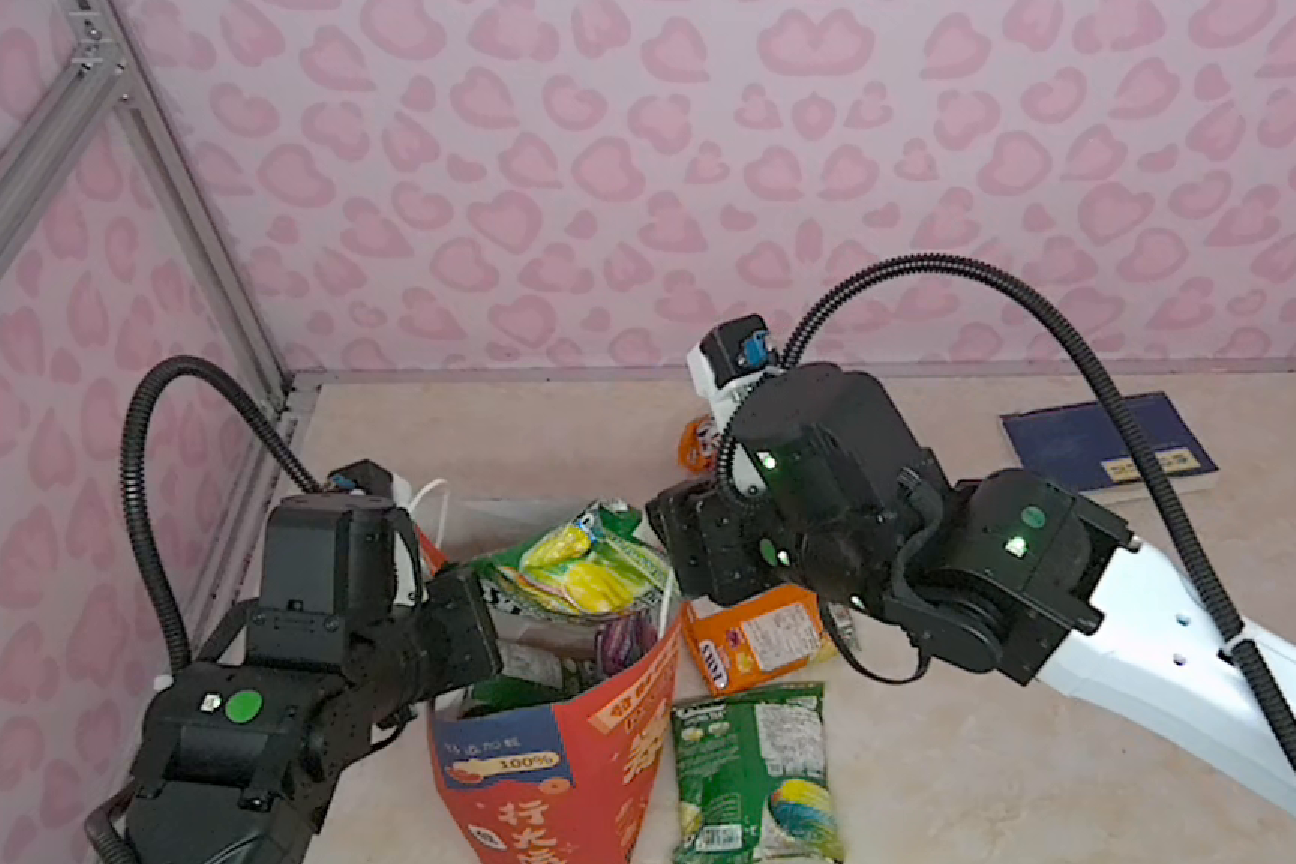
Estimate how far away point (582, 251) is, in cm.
113.9
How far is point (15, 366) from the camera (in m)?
0.858
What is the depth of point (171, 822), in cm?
46.3
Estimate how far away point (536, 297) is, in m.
1.180
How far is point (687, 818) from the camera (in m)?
0.902
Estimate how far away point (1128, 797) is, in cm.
93.5
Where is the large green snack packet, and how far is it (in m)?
(752, 767), 0.900 m
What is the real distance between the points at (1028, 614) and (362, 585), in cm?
32.6
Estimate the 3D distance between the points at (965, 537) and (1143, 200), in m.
0.747
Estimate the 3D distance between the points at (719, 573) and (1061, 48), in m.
0.648
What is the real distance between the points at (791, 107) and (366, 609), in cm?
65.5
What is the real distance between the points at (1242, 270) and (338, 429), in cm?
97.0
